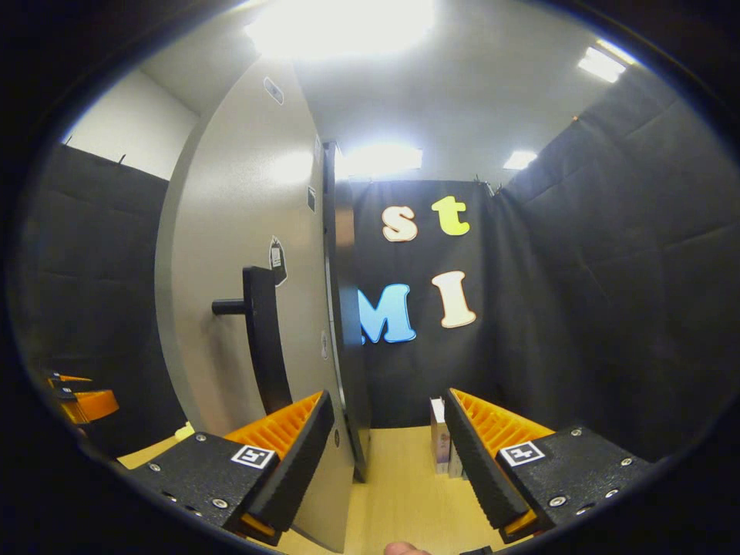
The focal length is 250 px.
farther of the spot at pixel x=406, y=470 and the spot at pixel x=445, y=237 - the spot at pixel x=445, y=237
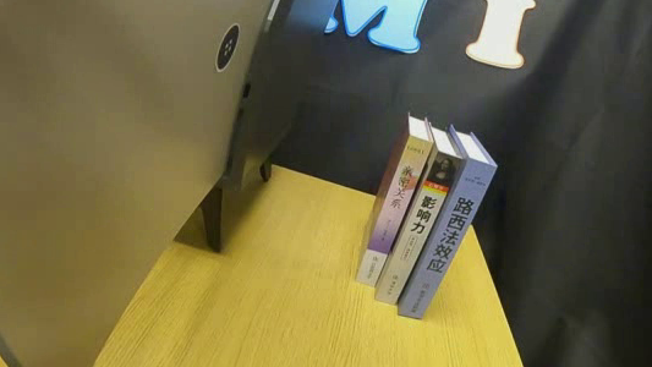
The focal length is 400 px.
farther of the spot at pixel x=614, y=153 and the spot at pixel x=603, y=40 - the spot at pixel x=603, y=40
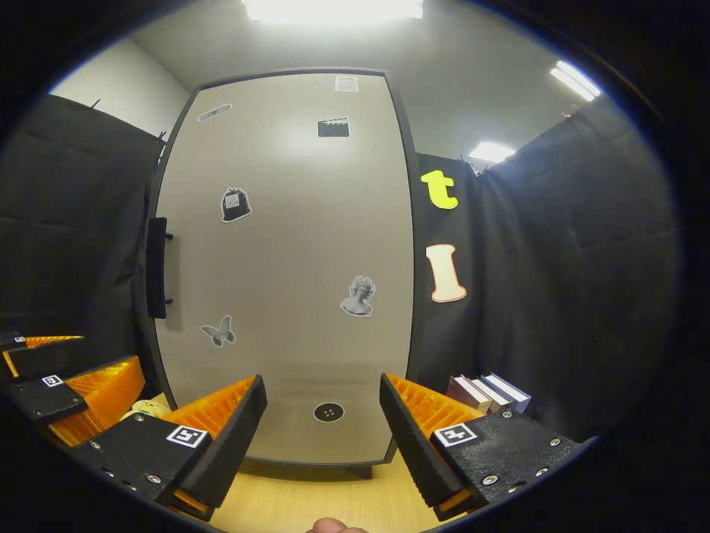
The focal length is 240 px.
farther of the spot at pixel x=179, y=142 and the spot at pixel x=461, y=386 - the spot at pixel x=461, y=386
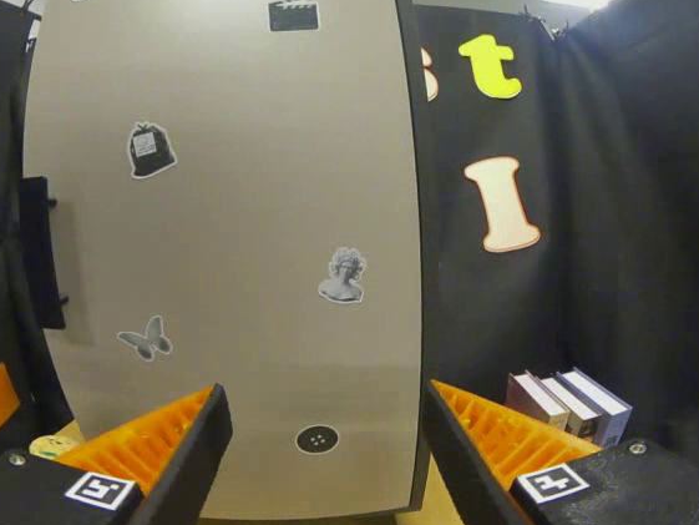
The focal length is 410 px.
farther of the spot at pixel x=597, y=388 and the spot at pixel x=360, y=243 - the spot at pixel x=597, y=388
